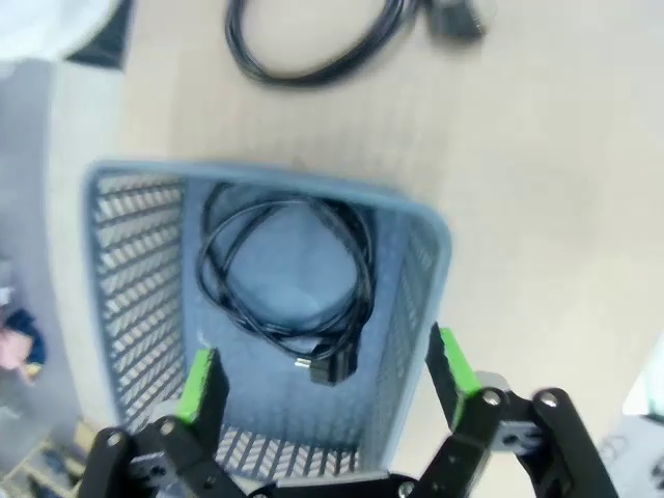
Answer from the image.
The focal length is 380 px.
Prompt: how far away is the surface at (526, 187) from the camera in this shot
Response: 28.0 centimetres

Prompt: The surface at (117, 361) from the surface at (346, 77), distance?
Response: 29.2 centimetres

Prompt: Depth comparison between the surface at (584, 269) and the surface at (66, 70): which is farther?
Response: the surface at (66, 70)

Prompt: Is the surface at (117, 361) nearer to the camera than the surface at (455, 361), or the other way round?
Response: the surface at (455, 361)

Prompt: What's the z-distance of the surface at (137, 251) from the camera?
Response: 26.8 centimetres

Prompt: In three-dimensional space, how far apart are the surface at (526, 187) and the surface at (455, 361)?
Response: 21.9 centimetres

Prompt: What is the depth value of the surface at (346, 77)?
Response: 27.6 centimetres

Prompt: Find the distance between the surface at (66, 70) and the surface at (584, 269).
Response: 186.7 centimetres

